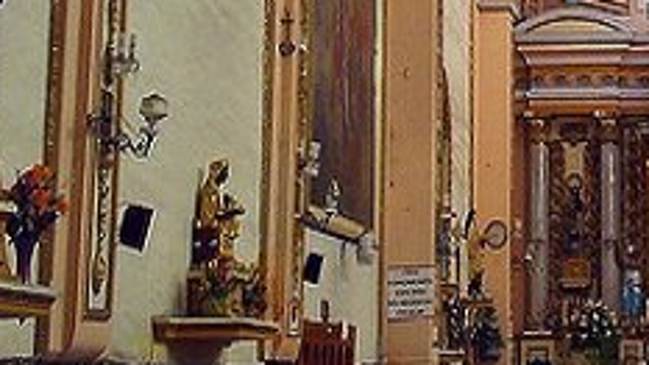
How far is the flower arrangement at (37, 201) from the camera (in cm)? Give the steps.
Endpoints: (35, 164), (35, 239)
True span ≈ 25.6 cm
Apparent span = 239 − 164 = 75 px
Focal length ≈ 1800 px
Depth = focal length × true span / apparent span = 1800 × 25.6 / 75 = 614.4 cm
